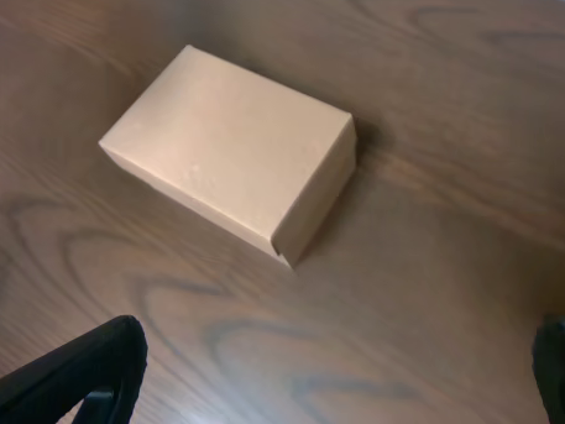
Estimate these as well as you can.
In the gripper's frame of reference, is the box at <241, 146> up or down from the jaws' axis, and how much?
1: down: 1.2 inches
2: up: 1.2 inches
1
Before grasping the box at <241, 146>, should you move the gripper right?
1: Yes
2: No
2
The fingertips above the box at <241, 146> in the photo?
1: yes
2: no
2
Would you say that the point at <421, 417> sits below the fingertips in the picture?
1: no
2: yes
2
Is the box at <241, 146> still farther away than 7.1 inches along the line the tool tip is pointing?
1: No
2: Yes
2
